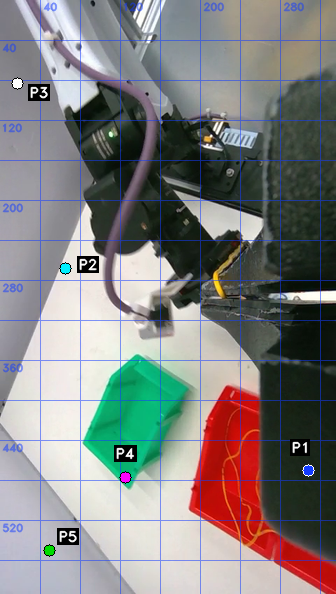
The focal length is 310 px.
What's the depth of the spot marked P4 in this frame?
19.3 inches
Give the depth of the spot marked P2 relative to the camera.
28.5 inches
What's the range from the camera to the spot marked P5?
22.3 inches
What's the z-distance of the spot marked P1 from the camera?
1.2 inches
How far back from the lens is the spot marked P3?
22.4 inches
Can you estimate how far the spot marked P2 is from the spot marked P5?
22.5 inches
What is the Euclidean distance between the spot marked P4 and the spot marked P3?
29.4 inches
